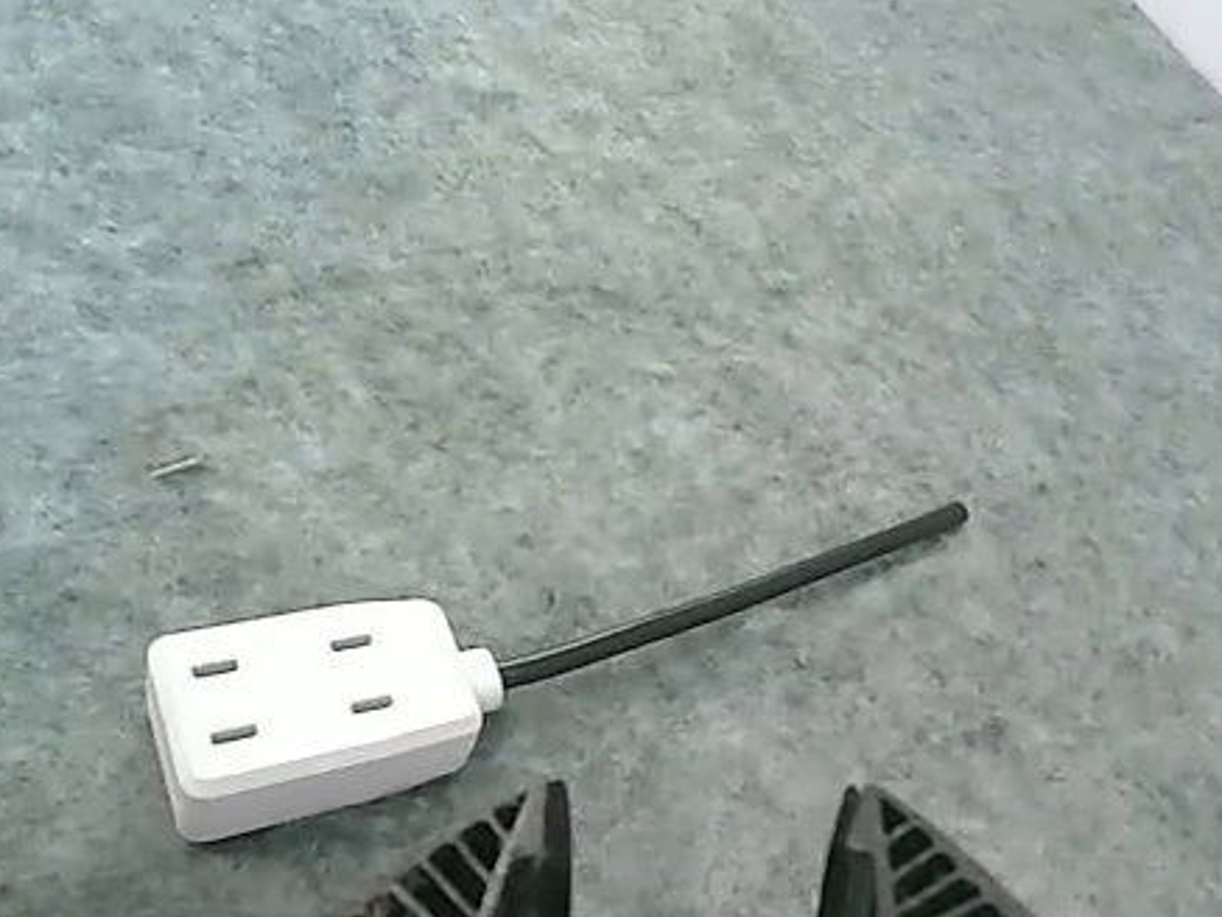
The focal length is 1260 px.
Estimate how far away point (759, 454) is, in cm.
29.3
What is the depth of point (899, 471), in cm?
30.5
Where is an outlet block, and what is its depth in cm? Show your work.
Pixel: (306, 714)
Edge pixels: (158, 746), (494, 661)
Size in the image = √((494 − 158)² + (746 − 661)²) = 347 px
Physical size ≈ 5.8 cm
Distance from the camera = focal length × physical size / size in the image = 1260 × 5.8 / 347 = 21.1 cm
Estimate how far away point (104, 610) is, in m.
0.221
